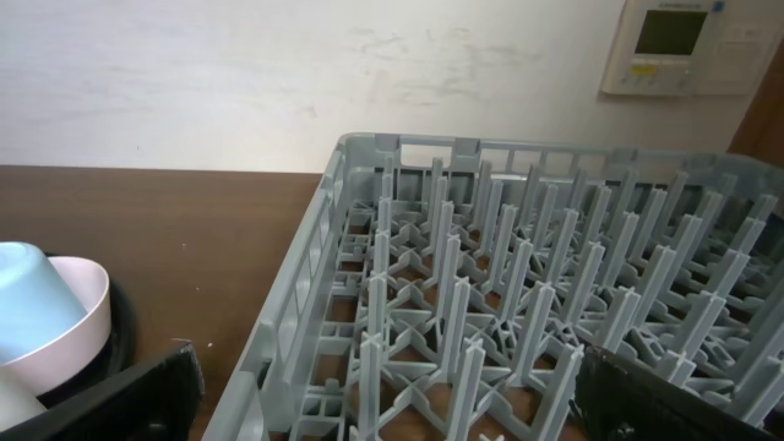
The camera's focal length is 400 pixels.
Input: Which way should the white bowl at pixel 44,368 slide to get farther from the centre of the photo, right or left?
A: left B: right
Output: A: left
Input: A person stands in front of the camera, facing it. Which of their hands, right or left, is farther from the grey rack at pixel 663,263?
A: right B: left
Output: A: right
